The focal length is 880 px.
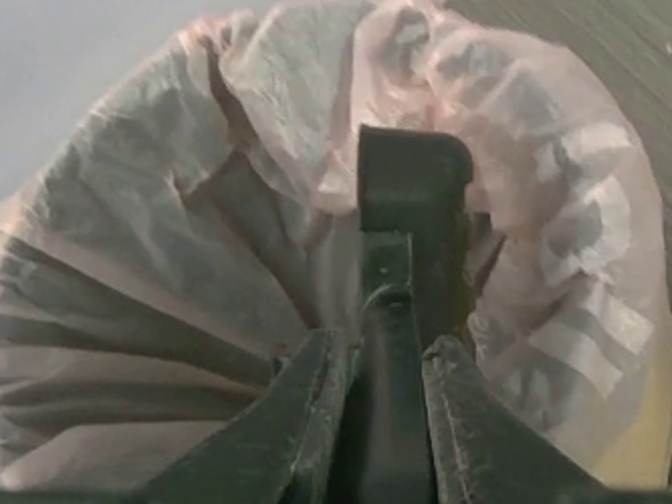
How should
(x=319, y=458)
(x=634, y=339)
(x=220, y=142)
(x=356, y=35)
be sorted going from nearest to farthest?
(x=319, y=458), (x=634, y=339), (x=356, y=35), (x=220, y=142)

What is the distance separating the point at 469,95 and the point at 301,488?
0.223 m

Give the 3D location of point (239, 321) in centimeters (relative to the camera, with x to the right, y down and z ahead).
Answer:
(-4.5, 3.3, 41.9)

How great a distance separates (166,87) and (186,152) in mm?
30

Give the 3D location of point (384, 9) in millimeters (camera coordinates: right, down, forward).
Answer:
(18, -85, 305)

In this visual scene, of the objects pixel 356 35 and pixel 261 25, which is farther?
pixel 261 25

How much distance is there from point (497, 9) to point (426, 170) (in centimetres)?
46.3

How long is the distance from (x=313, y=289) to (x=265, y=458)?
0.361 meters

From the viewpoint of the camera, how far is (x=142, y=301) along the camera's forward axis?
37.8 centimetres

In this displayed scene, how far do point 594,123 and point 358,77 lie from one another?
86mm

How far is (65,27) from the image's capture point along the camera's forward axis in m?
0.618

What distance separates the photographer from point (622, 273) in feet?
0.800

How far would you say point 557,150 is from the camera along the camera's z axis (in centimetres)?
26.5

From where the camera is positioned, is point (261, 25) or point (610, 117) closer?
point (610, 117)

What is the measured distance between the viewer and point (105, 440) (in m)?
0.325

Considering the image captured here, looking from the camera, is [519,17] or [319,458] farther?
[519,17]

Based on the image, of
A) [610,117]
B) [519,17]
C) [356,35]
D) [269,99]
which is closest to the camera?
[610,117]

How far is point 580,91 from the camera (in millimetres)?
270

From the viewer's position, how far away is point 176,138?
1.163 ft

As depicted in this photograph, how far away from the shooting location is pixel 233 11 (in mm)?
676

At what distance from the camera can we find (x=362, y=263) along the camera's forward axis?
0.192 meters

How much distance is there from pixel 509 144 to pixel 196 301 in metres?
0.177

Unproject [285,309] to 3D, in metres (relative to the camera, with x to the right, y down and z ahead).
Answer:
(-0.024, 0.028, 0.436)
